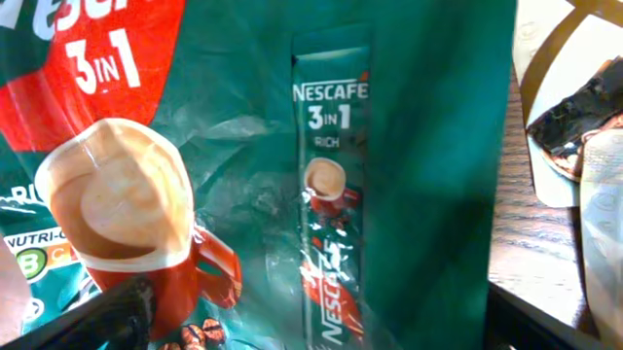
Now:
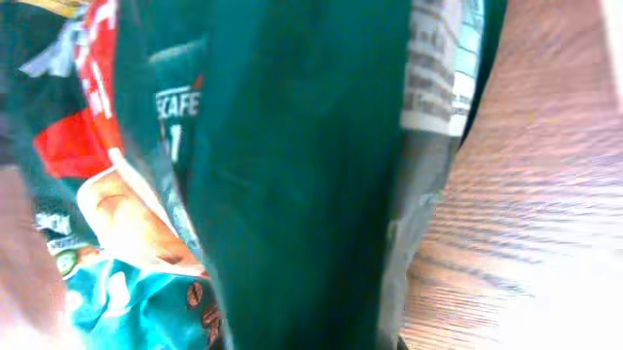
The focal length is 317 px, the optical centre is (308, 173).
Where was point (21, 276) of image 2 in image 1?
out of view
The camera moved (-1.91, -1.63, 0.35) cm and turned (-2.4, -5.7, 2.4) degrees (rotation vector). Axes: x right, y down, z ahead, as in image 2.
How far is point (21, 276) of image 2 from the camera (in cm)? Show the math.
Same point in image 1: out of view, so can't triangulate
Depth ≈ 39.8 cm
